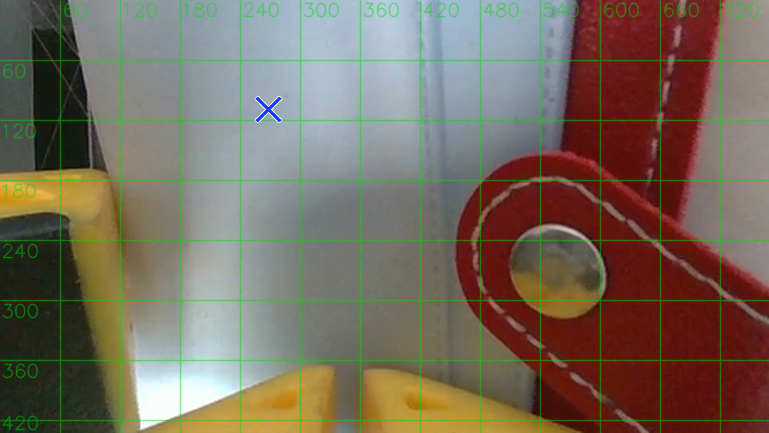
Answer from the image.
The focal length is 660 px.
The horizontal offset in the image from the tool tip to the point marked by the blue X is 1.2 cm left.
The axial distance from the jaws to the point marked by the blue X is 1.2 cm.
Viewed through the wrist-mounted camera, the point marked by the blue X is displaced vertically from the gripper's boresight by 3.9 cm up.
